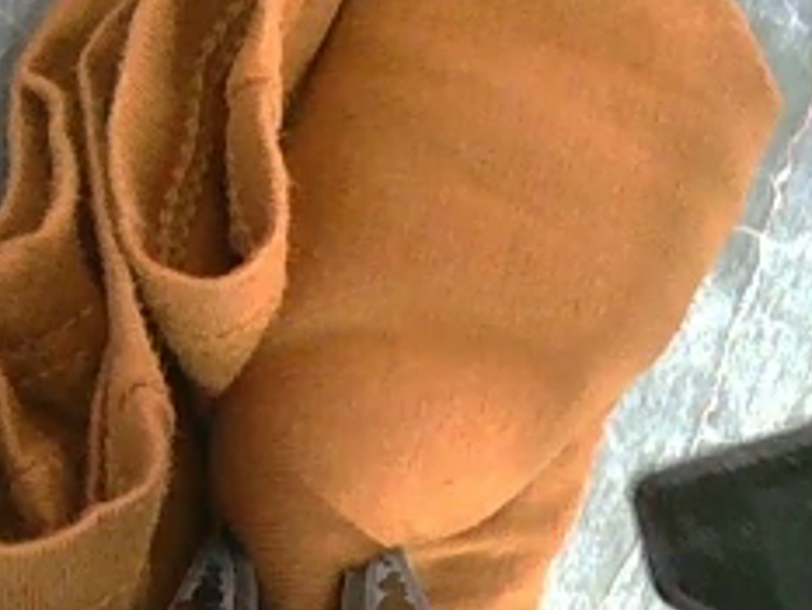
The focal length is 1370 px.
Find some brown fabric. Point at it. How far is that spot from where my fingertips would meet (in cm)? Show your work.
Where the fingertips would meet: pixel (304, 564), depth ≈ 14.9 cm
Brown fabric: pixel (381, 179), depth ≈ 13.2 cm
Ahead = object depth - fingertip depth = 13.2 - 14.9 = -1.7 cm
Right of the fingertips ≈ 0.8 cm
Down from the fingertips ≈ -3.9 cm
Distance = √(ahead² + right² + down²) = √((-1.7)² + 0.8² + (-3.9)²) = 4.3 cm
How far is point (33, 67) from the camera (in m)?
0.133
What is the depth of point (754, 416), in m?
0.260
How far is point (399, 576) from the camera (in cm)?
12.5
